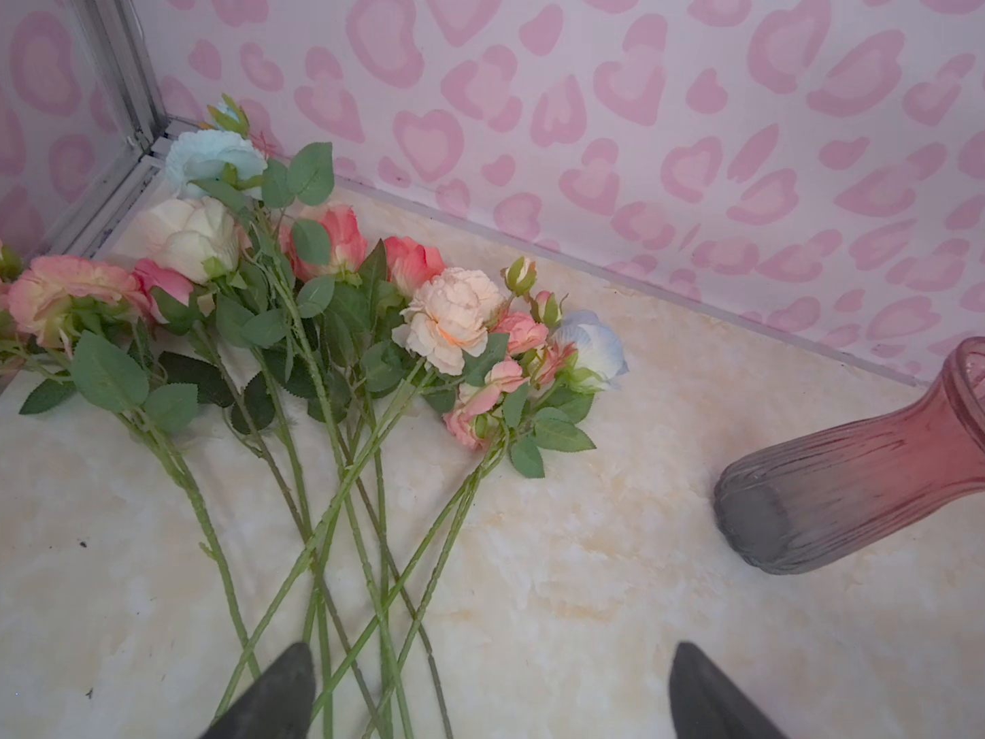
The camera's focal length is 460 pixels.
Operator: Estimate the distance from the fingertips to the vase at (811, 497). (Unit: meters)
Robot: ~0.354 meters
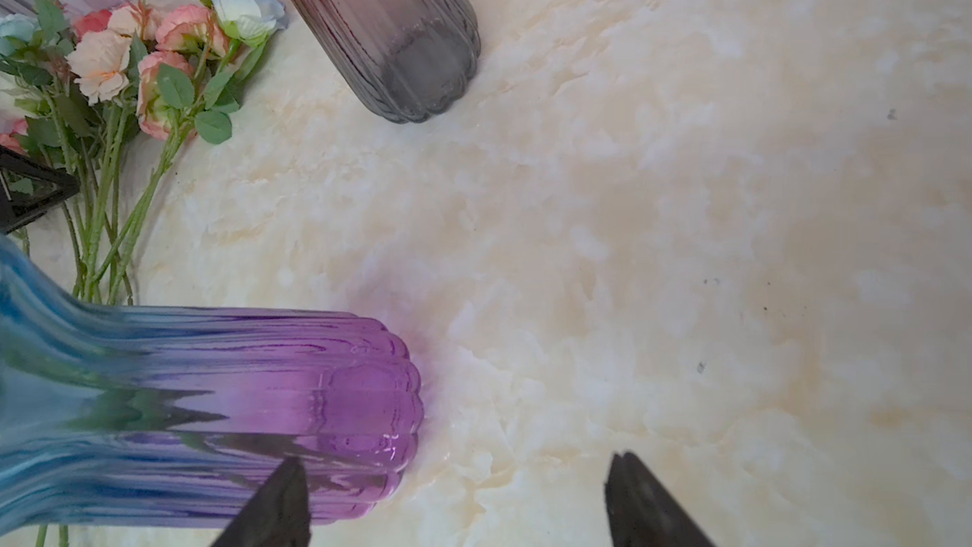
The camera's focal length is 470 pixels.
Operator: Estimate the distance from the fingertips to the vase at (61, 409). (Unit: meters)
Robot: ~0.108 meters
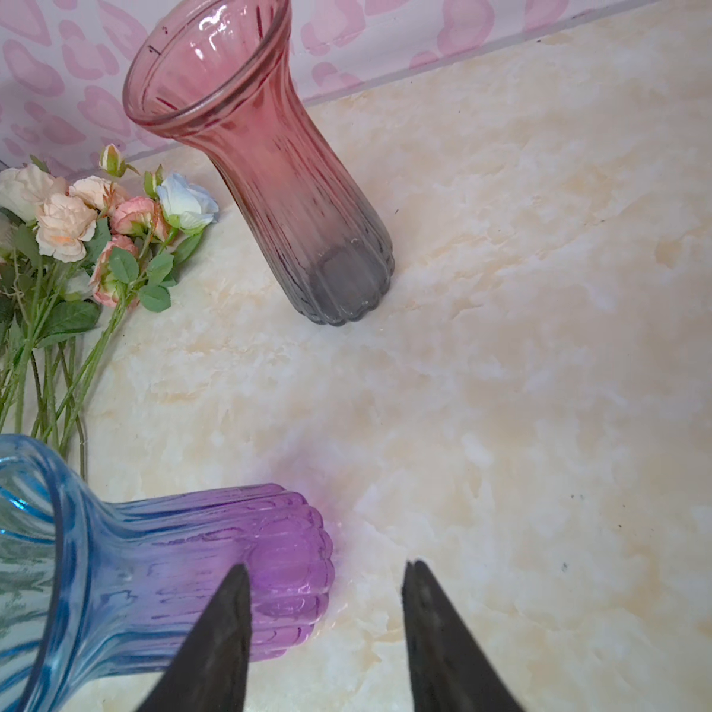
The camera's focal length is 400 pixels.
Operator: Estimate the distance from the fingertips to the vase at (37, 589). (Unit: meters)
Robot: ~0.148 meters
